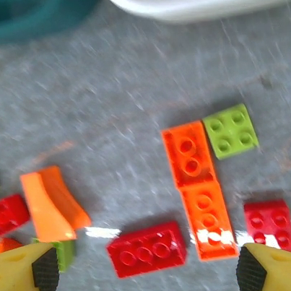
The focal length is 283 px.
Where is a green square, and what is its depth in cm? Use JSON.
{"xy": [230, 130], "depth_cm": 20.6}
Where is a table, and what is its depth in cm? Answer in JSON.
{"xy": [128, 79], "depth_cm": 24.2}
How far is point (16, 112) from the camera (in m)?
0.278
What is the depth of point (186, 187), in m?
0.218
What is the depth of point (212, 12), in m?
0.180
